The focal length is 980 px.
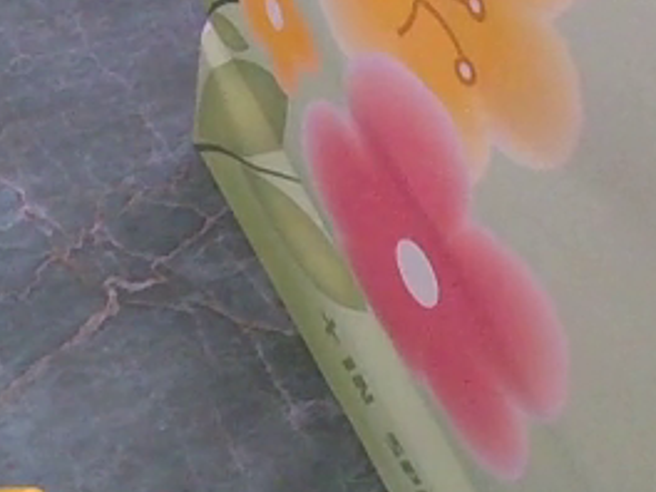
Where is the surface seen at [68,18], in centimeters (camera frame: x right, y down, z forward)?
(-7.1, -6.3, 27.1)

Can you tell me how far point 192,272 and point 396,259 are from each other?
8.8 cm

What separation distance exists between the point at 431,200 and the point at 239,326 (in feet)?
0.34

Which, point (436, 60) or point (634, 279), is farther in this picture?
point (436, 60)

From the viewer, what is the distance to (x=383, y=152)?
162 mm

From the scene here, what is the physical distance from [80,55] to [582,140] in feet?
0.61

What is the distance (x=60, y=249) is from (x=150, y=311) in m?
0.03

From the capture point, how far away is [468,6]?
0.406 ft

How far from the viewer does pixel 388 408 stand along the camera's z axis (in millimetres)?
211

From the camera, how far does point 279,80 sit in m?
0.20

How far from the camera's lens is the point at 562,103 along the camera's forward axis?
0.374ft

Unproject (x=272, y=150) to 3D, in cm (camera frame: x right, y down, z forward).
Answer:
(-1.2, -2.1, 21.4)

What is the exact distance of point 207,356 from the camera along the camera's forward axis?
0.24m

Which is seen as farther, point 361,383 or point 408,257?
point 361,383

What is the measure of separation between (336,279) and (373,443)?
0.154 feet

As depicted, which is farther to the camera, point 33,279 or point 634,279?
point 33,279

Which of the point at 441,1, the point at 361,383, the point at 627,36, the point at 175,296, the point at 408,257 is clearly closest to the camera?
the point at 627,36

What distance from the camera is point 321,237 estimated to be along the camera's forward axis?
205 millimetres

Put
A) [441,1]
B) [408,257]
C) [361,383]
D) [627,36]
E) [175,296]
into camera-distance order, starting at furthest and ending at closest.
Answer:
[175,296]
[361,383]
[408,257]
[441,1]
[627,36]

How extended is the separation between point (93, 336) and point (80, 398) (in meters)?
0.01

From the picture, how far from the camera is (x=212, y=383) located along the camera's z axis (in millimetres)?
240

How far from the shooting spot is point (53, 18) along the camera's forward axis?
0.885 feet

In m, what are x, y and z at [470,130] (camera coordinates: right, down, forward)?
(0.020, -0.016, 0.135)
